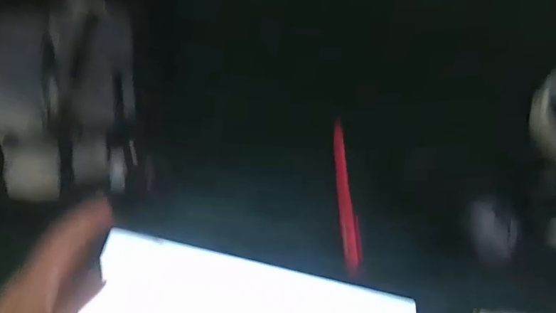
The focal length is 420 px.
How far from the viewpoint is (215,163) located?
0.444 meters

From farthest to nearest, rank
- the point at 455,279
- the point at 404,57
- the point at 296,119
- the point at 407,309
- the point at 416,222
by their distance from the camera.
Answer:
1. the point at 296,119
2. the point at 404,57
3. the point at 416,222
4. the point at 455,279
5. the point at 407,309

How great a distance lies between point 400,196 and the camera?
381 millimetres

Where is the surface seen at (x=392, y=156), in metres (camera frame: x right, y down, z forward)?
(0.108, 0.000, 0.395)

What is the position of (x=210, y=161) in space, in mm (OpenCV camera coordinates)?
(-71, 6, 443)

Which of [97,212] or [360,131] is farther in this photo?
[360,131]

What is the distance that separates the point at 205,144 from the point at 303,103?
113 mm

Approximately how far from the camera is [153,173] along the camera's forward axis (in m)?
0.425

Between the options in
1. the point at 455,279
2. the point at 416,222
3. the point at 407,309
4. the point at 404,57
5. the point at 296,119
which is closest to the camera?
the point at 407,309

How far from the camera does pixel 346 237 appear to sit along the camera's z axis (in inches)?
13.41

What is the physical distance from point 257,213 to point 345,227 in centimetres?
12.0

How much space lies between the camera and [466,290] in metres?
0.326

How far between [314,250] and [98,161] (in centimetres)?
21.6

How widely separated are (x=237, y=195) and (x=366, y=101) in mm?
163

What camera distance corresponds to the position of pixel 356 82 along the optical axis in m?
0.427

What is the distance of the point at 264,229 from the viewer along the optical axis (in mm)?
432

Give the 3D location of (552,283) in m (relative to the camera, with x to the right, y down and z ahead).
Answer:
(0.215, 0.099, 0.330)

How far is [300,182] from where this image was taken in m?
0.436

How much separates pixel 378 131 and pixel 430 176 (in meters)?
0.070

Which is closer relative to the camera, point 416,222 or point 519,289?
point 519,289

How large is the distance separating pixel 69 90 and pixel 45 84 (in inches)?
0.85

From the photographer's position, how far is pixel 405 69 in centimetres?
40.2

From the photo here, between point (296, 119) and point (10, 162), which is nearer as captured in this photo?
point (10, 162)
